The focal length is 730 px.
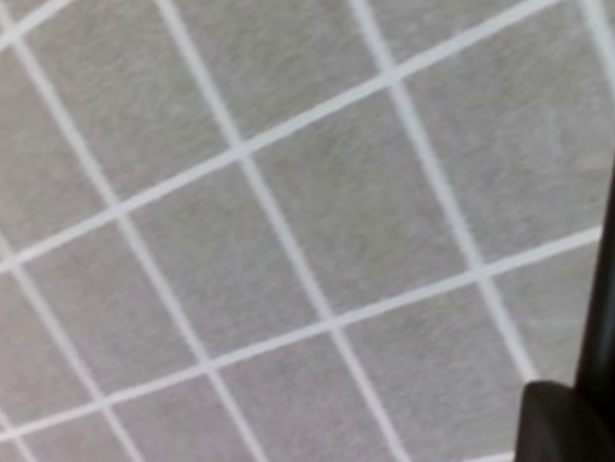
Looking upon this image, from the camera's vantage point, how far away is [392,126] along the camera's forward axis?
161 mm

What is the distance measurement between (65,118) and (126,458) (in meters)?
0.104

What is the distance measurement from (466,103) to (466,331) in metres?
0.054

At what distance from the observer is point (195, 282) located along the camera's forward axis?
191 millimetres

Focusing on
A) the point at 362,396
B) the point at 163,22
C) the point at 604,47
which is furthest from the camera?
the point at 362,396

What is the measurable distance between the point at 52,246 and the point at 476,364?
4.56 inches

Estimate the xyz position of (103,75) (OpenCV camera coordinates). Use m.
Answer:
(-0.049, -0.037, 0.176)

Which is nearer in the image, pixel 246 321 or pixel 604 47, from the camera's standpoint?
pixel 604 47

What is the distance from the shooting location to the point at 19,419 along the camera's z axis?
0.749 ft

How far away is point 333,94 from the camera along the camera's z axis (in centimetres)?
16.2

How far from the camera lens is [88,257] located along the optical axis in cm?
19.7

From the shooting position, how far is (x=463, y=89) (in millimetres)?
154

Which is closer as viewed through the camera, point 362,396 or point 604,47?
point 604,47

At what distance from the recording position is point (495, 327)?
0.564 ft

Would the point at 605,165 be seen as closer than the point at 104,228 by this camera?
Yes

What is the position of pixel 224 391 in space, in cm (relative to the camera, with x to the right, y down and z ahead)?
(-2.3, 4.4, 20.1)

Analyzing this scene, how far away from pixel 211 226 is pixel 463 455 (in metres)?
0.086

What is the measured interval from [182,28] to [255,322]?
0.075 metres

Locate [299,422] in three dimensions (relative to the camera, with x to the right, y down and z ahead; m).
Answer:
(-0.002, 0.052, 0.198)

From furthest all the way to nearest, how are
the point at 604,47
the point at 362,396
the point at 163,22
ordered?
the point at 362,396 → the point at 163,22 → the point at 604,47

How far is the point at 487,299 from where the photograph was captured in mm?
170

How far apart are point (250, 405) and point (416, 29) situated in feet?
0.356

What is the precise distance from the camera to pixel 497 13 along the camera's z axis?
147 millimetres
